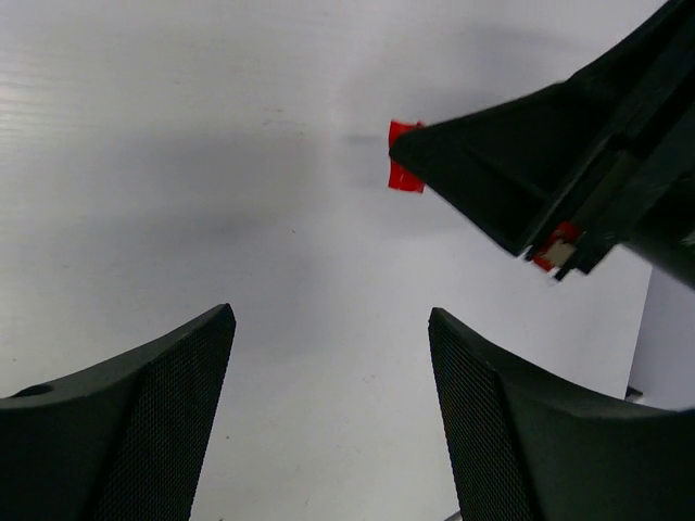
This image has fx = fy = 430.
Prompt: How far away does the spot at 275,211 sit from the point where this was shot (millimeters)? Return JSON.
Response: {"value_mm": 248}

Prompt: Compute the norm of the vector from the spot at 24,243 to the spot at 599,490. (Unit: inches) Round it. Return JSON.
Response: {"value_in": 9}

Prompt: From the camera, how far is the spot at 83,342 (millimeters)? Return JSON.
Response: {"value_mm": 207}

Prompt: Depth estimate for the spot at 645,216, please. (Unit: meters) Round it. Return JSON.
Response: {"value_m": 0.14}

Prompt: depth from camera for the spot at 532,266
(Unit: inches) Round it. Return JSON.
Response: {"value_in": 16}

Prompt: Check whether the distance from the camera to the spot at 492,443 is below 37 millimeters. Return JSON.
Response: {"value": false}

